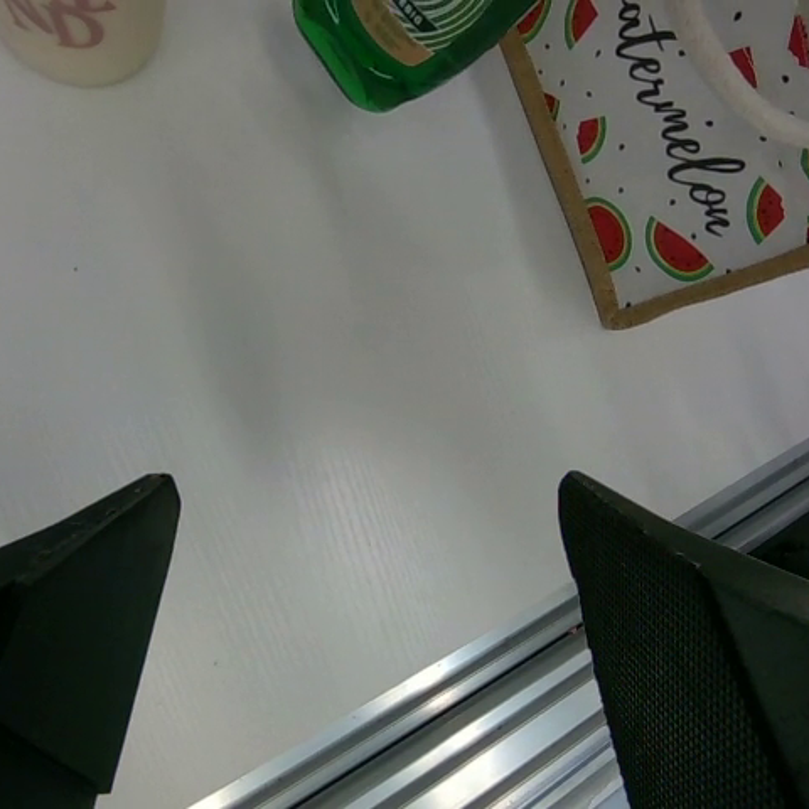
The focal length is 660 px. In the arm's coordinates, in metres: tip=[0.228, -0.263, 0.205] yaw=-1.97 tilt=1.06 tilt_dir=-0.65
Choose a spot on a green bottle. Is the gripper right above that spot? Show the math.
Green bottle: pixel (388, 51)
Going straight down, the gripper lands at: (209, 492)
Error right in the image ≈ 0.047 m
Error up in the image ≈ 0.178 m
Image right, in the arm's axes = (cos(yaw), sin(yaw)) = (cos(-1.97), sin(-1.97)) = (-0.389, -0.921)
Image up, in the arm's axes = (-sin(yaw), cos(yaw)) = (0.921, -0.389)
Move = error right × image right + error up × image up = 0.047 × (-0.389, -0.921) + 0.178 × (0.921, -0.389) = (0.146, -0.113) m
Goal = tip + move = (0.228, -0.263) + (0.146, -0.113) = (0.374, -0.376) m
Length of the move = √(0.146² + (-0.113)²) = 0.185 m
Lined up (within 0.02 m)? 0.185 ≥ 0.02, so no
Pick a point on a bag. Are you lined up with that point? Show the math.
Bag: pixel (688, 206)
Going straight down, the gripper lands at: (209, 492)
Error right in the image ≈ 0.240 m
Error up in the image ≈ 0.157 m
Image right, in the arm's axes = (cos(yaw), sin(yaw)) = (cos(-1.97), sin(-1.97)) = (-0.389, -0.921)
Image up, in the arm's axes = (-sin(yaw), cos(yaw)) = (0.921, -0.389)
Move = error right × image right + error up × image up = 0.240 × (-0.389, -0.921) + 0.157 × (0.921, -0.389) = (0.051, -0.282) m
Goal = tip + move = (0.228, -0.263) + (0.051, -0.282) = (0.279, -0.545) m
Length of the move = √(0.051² + (-0.282)²) = 0.287 m
Lined up (within 0.02 m)? 0.287 ≥ 0.02, so no
